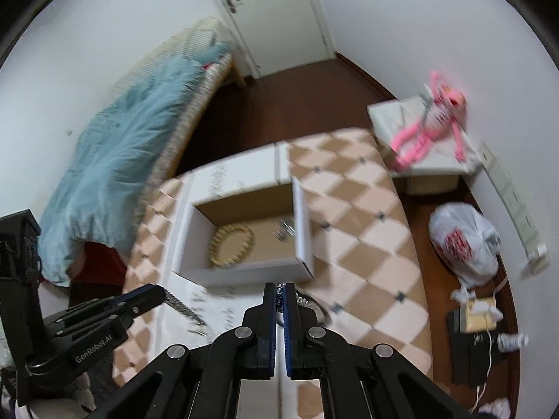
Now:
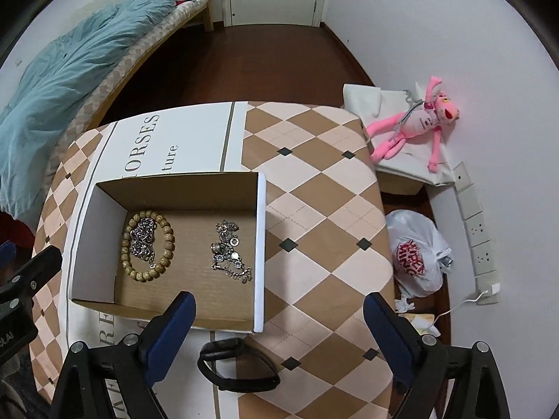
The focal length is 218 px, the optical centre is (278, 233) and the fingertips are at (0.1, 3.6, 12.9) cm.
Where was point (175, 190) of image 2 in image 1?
[247, 203]
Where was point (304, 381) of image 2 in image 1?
[349, 322]
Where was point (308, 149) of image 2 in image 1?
[333, 163]
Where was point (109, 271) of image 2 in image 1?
[204, 266]
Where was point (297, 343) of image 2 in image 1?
[341, 293]
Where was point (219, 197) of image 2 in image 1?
[276, 203]
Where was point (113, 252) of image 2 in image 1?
[206, 254]
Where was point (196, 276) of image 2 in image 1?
[265, 257]
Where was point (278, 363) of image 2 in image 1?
[327, 308]
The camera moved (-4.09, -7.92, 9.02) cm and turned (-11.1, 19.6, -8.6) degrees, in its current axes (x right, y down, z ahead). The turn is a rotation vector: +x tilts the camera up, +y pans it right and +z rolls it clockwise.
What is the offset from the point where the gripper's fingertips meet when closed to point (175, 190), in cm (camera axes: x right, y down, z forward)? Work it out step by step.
In image 1: (247, 203)
Lens distortion: small
Corrected for the turn = (247, 203) rotated by (11.1, -19.6, 8.6) degrees = (169, 140)
Parallax in y = 140 - 190 = -50 px
Pixels from centre = 140 - 233 = -93 px
Depth = (focal length * move down - pixels from centre * move ahead) / parallax = (218 * (-7.92) - (-93) * 9.02) / (-50) = (-1726.56 - (-838.86)) / (-50) = -887.7 / (-50) = 17.8 cm
Right of the camera: about -9.3 cm
Down from the camera: about -3.9 cm
From the fingertips = (right, down, depth) - fingertips = (-9.3, -3.9, 17.8) - (0.1, 3.6, 12.9) = (-9.4, -7.5, 4.9) cm
Would closing now pinch that exact spot? no
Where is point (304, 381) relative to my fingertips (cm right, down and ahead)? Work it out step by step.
In image 1: (349, 322)
Lens distortion: too large to triangulate
Depth: about 17.6 cm
Right of the camera: about 2.5 cm
Down from the camera: about 14.4 cm
From the fingertips = (right, down, depth) - fingertips = (2.5, 14.4, 17.6) - (0.1, 3.6, 12.9) = (2.4, 10.8, 4.7) cm
Would closing now pinch that exact spot? no
